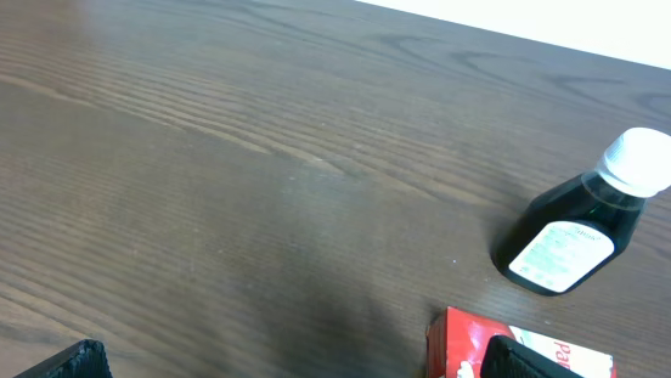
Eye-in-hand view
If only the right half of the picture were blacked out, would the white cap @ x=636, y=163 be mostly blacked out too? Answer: Yes
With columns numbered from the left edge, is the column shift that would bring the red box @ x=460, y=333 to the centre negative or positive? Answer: Negative
